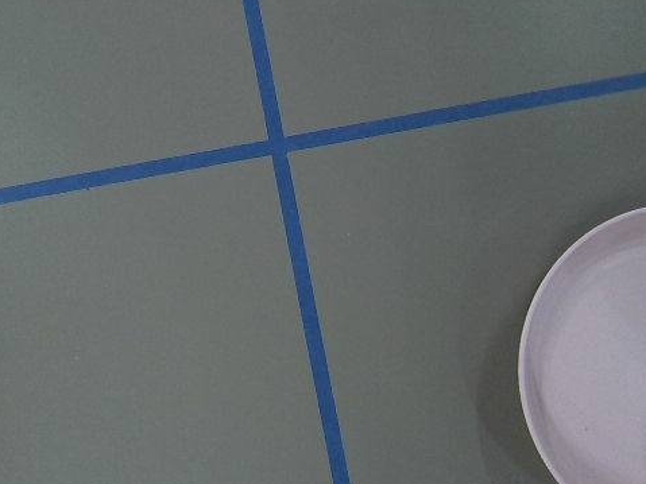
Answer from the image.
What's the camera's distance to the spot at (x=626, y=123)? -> 413 mm
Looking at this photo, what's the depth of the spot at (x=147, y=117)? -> 397 mm
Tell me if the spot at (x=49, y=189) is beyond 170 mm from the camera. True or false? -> true
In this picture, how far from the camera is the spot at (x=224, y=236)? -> 390 mm
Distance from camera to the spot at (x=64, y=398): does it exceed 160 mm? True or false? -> true
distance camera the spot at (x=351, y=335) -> 387 mm
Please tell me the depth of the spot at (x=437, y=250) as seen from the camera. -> 396 mm
